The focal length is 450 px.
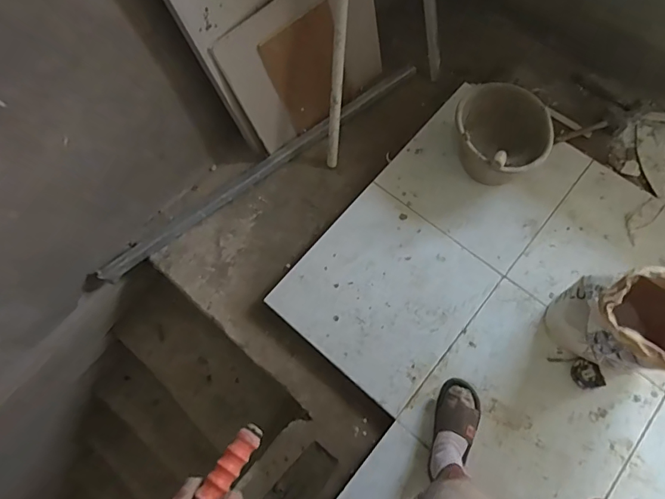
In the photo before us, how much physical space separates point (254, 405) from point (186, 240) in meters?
0.606

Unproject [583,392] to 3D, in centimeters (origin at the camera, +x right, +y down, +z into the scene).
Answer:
(66.7, 37.8, 113.9)

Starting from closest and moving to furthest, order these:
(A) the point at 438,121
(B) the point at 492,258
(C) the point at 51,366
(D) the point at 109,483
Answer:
(B) the point at 492,258
(A) the point at 438,121
(C) the point at 51,366
(D) the point at 109,483

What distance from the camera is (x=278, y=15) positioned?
122.1 centimetres

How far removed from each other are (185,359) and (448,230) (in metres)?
1.059

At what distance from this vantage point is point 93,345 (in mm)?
1757

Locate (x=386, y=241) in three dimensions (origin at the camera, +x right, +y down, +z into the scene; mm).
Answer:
(172, -26, 1367)

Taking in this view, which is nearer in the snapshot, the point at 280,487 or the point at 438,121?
the point at 280,487

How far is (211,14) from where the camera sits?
3.605ft

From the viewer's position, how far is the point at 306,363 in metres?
1.317

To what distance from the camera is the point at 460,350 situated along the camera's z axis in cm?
123.0

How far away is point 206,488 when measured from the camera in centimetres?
57.5

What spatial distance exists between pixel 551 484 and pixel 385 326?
0.570 meters

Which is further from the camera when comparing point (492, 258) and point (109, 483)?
point (109, 483)

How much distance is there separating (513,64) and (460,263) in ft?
2.742

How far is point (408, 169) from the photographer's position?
4.758ft

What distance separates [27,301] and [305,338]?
2.762 feet

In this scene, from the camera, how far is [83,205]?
4.541ft

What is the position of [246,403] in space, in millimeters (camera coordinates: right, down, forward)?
(-289, 530, 1609)

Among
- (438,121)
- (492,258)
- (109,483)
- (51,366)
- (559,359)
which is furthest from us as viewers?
(109,483)

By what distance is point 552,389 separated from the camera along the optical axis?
1158mm

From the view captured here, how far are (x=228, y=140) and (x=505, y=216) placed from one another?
0.938m

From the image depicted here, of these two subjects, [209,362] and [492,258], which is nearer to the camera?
[492,258]
